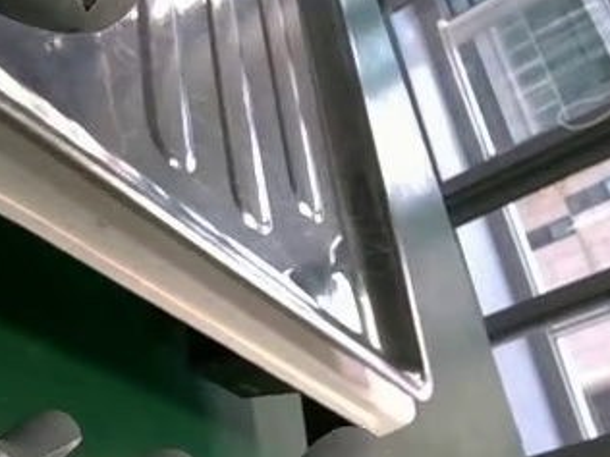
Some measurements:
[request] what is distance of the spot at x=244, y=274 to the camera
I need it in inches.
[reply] Roughly 9.1 inches from the viewpoint.
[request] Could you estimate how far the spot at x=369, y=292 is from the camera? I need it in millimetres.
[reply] Somewhere near 339 millimetres.
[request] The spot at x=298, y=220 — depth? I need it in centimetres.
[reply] It's about 31.9 centimetres away.
